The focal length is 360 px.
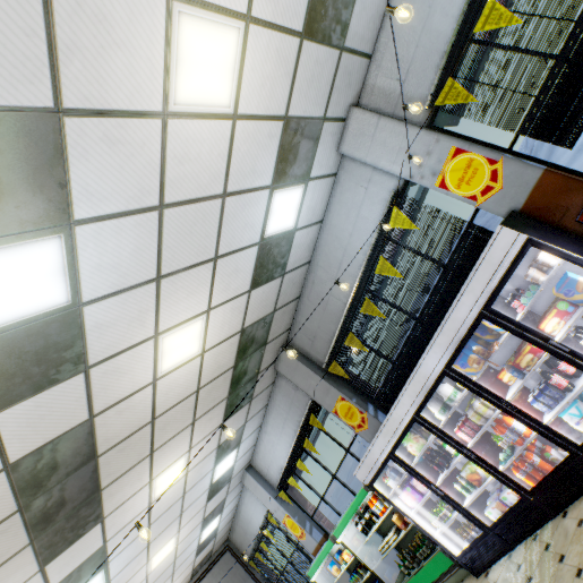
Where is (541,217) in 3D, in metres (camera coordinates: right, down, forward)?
(3.09, -0.92, 4.51)

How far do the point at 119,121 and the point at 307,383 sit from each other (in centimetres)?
648

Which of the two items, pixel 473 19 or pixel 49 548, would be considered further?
pixel 49 548

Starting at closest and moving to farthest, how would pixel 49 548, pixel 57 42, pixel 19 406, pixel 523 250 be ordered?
1. pixel 57 42
2. pixel 19 406
3. pixel 523 250
4. pixel 49 548

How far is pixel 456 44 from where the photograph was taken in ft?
15.1

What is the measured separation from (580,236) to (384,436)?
13.0 feet

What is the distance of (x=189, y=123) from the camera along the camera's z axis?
3425 millimetres

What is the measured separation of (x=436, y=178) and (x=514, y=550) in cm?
535

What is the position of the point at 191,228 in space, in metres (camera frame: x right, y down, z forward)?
(-1.16, -0.74, 4.16)

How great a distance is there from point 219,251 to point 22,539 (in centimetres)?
441

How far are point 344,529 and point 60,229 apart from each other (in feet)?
27.5

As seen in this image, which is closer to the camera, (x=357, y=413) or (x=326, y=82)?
(x=326, y=82)

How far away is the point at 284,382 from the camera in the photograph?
897 centimetres

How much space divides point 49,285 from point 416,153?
478cm

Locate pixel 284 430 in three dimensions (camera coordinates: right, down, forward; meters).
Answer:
(-0.19, 3.64, 9.64)

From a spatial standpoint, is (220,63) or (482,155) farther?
(482,155)

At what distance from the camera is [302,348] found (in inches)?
323

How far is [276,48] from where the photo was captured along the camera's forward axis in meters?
3.78

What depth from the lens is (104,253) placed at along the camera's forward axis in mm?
3427

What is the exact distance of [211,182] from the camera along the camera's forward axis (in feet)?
13.2

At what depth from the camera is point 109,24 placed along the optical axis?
2491 mm

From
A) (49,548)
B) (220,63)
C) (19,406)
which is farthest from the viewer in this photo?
(49,548)

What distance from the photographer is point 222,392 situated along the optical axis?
7.09 m
